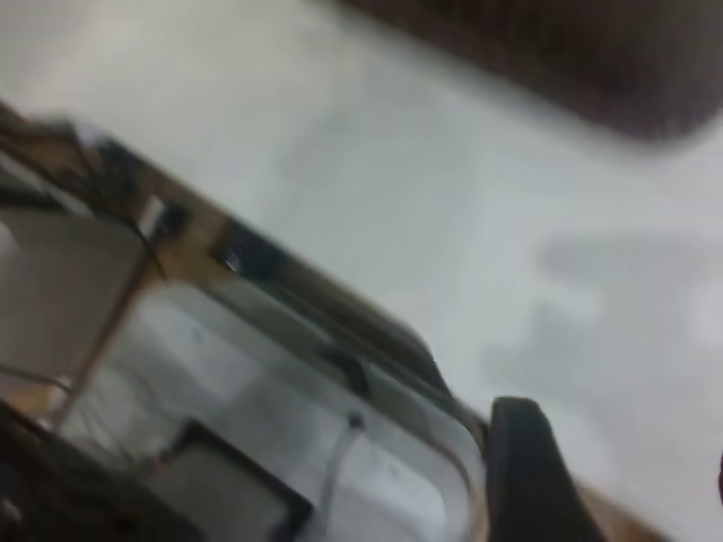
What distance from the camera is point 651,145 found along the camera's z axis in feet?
1.429

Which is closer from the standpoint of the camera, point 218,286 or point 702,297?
point 702,297

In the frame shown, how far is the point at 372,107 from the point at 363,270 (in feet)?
0.375

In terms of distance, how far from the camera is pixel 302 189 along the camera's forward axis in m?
0.496

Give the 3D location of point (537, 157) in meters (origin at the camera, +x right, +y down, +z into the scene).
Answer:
(0.119, -0.079, 0.453)

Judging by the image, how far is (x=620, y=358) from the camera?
444 millimetres

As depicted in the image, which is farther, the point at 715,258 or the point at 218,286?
the point at 218,286

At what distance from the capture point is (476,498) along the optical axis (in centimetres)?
44.6

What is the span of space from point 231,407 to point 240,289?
0.084 metres

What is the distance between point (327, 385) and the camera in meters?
0.465

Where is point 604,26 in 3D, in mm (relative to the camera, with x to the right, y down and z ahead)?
(156, -156, 433)

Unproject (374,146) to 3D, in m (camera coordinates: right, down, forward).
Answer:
(0.013, -0.092, 0.482)

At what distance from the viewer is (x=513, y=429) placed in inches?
4.35

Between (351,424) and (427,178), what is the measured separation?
175 mm

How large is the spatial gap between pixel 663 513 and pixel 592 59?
0.957 ft

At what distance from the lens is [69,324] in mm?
540

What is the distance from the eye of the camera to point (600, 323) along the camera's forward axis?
446mm

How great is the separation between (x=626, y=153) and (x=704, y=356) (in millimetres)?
136

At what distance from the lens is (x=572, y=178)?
0.448 m

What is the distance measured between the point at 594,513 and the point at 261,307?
26.2 cm
